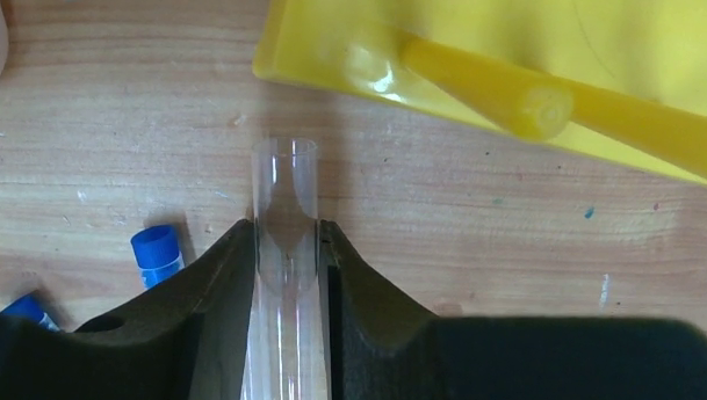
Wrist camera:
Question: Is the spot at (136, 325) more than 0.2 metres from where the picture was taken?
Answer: no

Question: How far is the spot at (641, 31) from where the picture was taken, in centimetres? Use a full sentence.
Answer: The spot at (641, 31) sits 12.7 centimetres from the camera.

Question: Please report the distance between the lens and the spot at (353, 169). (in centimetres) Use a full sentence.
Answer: The range from the camera to the spot at (353, 169) is 14.7 centimetres.

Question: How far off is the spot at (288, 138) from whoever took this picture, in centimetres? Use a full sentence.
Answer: Looking through the camera, the spot at (288, 138) is about 14.2 centimetres away.

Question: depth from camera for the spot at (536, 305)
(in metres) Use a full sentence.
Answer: The range from the camera to the spot at (536, 305) is 0.171 metres.

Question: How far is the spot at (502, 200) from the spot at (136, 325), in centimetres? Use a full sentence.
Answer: The Euclidean distance from the spot at (502, 200) to the spot at (136, 325) measures 11.5 centimetres.

